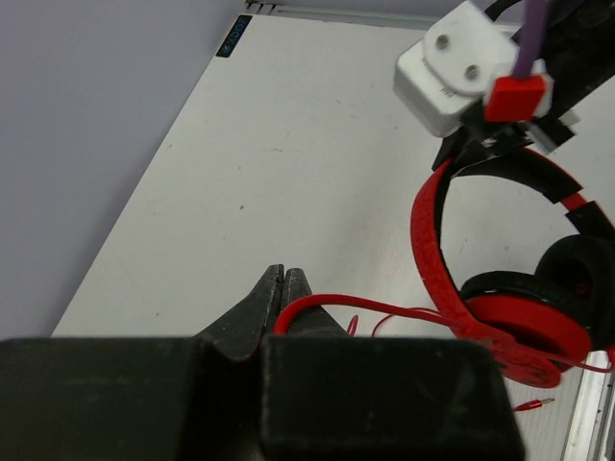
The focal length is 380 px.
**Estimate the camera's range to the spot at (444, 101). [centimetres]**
17.1

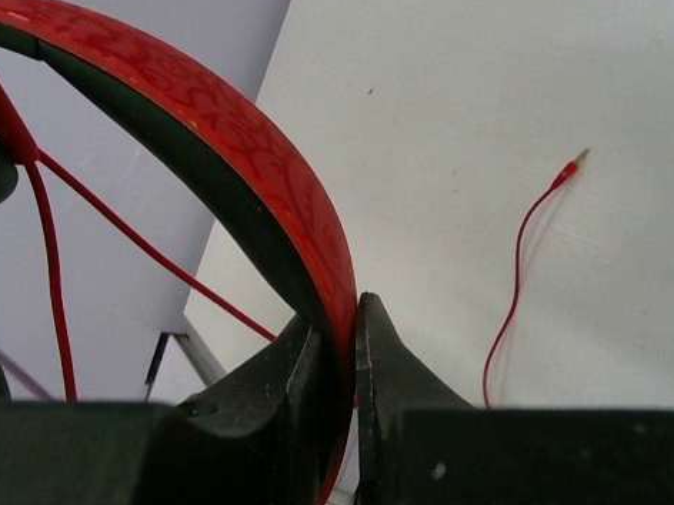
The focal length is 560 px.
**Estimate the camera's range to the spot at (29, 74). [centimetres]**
76.6

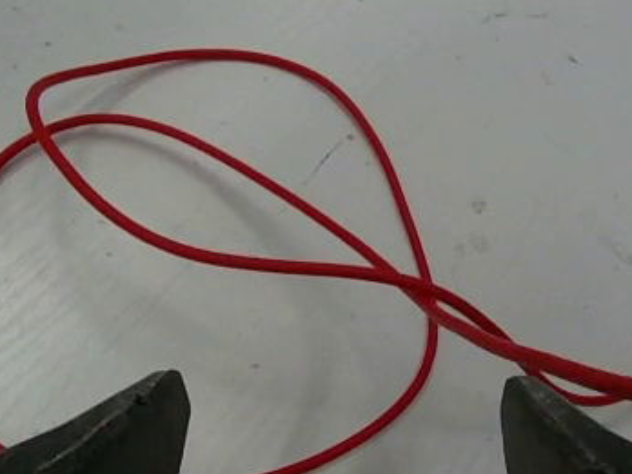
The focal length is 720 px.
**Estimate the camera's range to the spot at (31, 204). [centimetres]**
19.7

